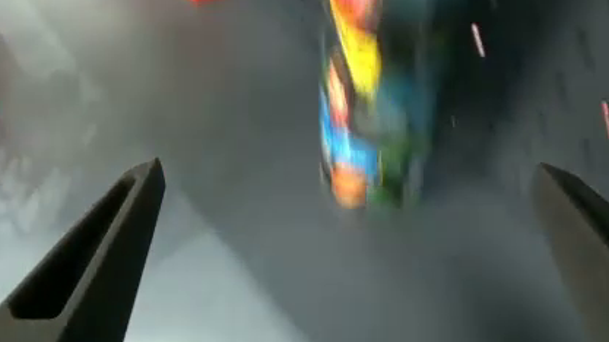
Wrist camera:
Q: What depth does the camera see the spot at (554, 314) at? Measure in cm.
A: about 27 centimeters
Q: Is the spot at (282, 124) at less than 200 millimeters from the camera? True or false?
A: false
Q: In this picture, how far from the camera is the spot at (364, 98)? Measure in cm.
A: about 22 centimeters
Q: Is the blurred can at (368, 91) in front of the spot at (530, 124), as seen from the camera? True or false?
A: true
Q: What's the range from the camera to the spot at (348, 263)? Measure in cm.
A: about 30 centimeters
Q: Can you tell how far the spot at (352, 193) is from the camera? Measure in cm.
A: about 29 centimeters
